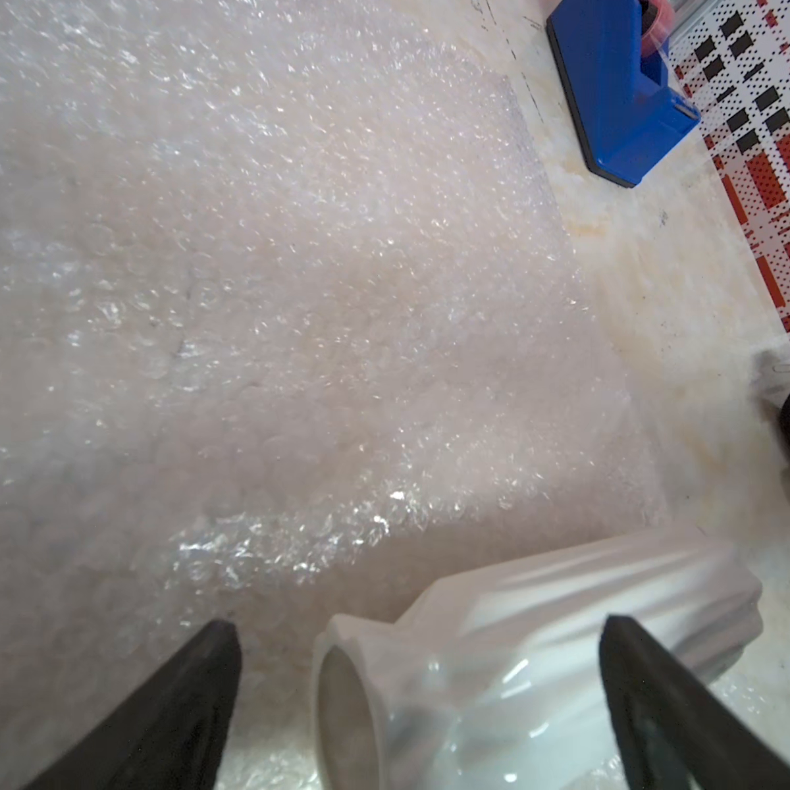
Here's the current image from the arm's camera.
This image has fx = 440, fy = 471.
forward gap from fingertips along the gripper's pointing direction to the bubble wrap sheet located at x=264, y=388 ... 78 millimeters
the blue dispenser located at x=632, y=116 alignment move from the gripper axis ... Right: 158 millimeters, then up: 109 millimeters
the blue dispenser located at x=632, y=116 offset from fingertips along pointing direction ... 311 millimeters
the bubble wrap sheet located at x=264, y=388 alignment move from the gripper axis ... Left: 54 millimeters, then up: 18 millimeters
